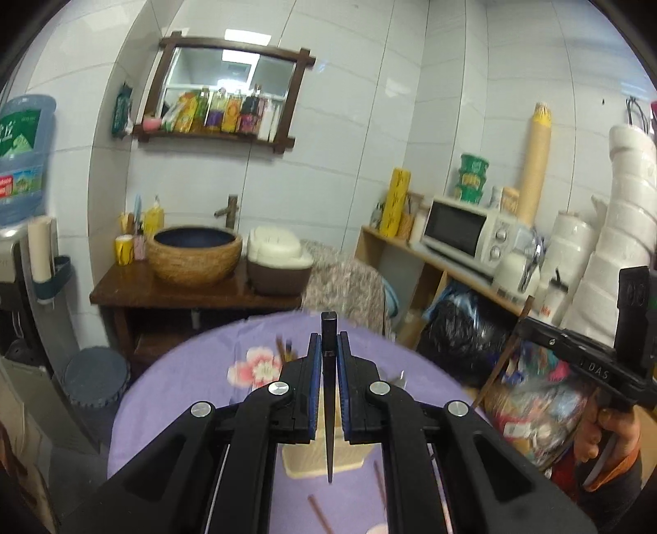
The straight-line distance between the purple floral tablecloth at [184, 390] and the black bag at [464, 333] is thirty-four inches.
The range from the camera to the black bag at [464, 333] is thirty-one inches.
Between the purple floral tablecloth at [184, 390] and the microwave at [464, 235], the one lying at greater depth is the microwave.
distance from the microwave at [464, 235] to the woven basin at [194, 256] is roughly forty inches
